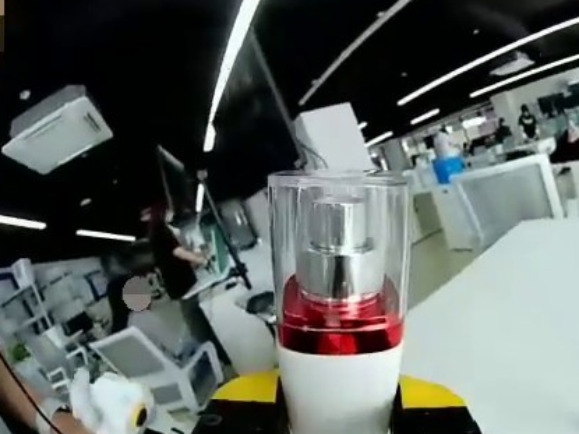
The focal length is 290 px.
The distance from the camera to point (256, 39) is 58.2cm.
The actual distance between point (307, 288) and point (228, 307) is close to 186.0cm.
Between point (208, 313) and point (207, 66), the one closer to the camera is point (208, 313).
Straight-line distance, point (207, 66) to point (463, 187): 265.0cm.
Ranking point (463, 187) and point (304, 410) by depth, the farther comes out as point (463, 187).
Point (307, 288) has a depth from the camera of 8.1cm.
The distance from the camera to point (228, 307) is 180.9cm.
Measured in 3D, the distance from point (304, 410) to point (256, 39) is 68.9cm.
